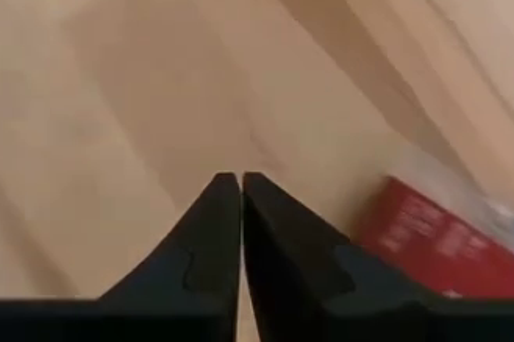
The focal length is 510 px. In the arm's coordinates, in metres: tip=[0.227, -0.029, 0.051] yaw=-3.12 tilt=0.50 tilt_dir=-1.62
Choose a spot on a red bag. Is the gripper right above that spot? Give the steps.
Red bag: pixel (450, 245)
Going straight down, the gripper lands at: (220, 184)
Error right in the image ≈ 0.073 m
Error up in the image ≈ -0.020 m
Image right, in the arm's axes = (cos(yaw), sin(yaw)) = (cos(-3.12), sin(-3.12)) = (-1.000, -0.022)
Image up, in the arm's axes = (-sin(yaw), cos(yaw)) = (0.022, -1.000)
Move = error right × image right + error up × image up = 0.073 × (-1.000, -0.022) + (-0.020) × (0.022, -1.000) = (-0.073, 0.018) m
New position = tip + move = (0.227, -0.029) + (-0.073, 0.018) = (0.154, -0.011) m
Distance to move = √((-0.073)² + 0.018²) = 0.075 m
Lined up (within 0.02 m)? 0.075 ≥ 0.02, so no
